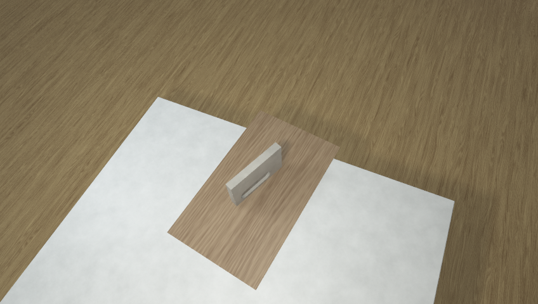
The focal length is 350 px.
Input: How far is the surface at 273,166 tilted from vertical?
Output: about 0 degrees
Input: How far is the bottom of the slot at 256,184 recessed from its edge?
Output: about 0.01 metres
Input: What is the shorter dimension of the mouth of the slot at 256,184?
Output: about 0.04 metres
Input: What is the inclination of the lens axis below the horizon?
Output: about 59 degrees
